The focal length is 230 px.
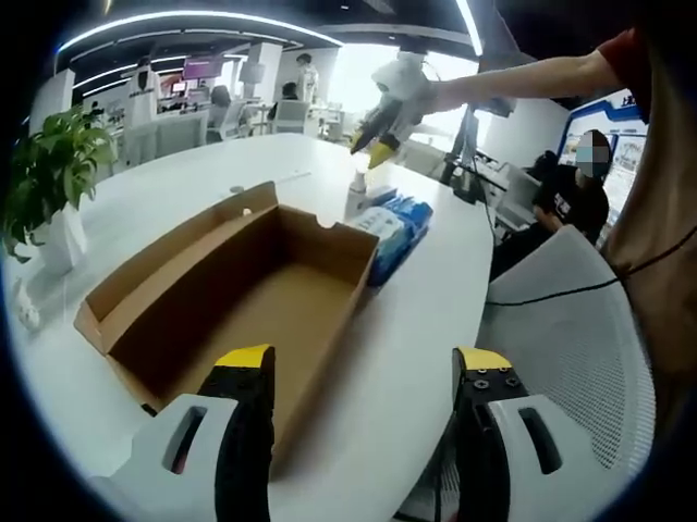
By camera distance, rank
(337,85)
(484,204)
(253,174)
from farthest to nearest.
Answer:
(337,85), (484,204), (253,174)

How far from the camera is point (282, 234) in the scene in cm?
32.5

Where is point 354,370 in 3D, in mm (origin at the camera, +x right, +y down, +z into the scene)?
(-4, 131, 232)

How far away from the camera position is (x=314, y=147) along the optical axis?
0.963 m

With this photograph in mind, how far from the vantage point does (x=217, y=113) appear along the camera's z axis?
6.673 ft

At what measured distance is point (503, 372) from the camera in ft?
0.245

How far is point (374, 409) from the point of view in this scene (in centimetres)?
19.8

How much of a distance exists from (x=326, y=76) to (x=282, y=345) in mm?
5720

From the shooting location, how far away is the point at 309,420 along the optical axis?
0.579 ft

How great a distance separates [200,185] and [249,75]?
353.7 centimetres

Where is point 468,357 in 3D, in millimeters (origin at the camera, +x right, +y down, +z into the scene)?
(50, 48, 88)

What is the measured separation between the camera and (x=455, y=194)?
2.676 ft

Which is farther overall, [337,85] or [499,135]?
[337,85]

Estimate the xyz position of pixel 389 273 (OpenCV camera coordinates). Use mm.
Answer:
(50, 34, 368)

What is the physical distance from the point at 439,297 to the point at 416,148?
87.85 inches

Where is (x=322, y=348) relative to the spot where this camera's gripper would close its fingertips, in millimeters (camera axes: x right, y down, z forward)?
(-37, 58, 118)

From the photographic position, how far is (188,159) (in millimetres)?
647

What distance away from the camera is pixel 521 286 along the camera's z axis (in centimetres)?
31.9

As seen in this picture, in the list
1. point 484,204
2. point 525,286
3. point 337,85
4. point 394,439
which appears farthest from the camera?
point 337,85

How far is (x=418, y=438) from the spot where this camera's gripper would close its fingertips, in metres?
0.164

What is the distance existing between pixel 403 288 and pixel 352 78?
5.281 metres

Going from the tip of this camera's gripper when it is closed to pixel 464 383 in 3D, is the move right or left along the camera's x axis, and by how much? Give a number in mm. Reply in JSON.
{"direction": "right", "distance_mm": 45}

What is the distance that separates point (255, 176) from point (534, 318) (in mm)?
712

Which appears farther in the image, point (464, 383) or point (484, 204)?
point (484, 204)

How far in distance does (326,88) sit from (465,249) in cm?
538.5

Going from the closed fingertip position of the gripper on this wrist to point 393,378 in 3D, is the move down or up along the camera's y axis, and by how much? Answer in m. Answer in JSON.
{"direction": "down", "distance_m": 0.093}

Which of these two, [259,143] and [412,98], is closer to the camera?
[412,98]
